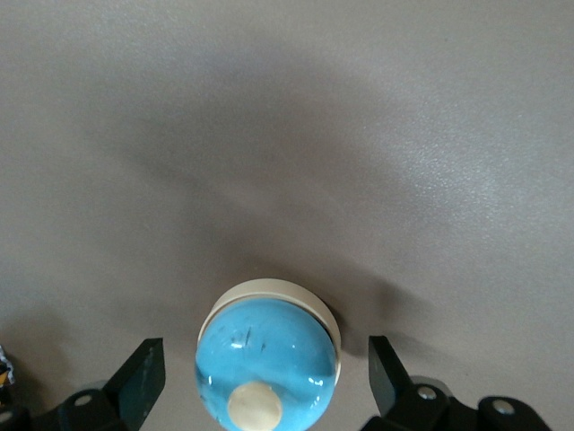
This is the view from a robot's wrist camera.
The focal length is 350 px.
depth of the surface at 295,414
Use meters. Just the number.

0.128

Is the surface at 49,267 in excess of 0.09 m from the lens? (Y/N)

Y

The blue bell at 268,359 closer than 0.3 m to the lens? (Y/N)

Y

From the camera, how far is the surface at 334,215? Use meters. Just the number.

0.145

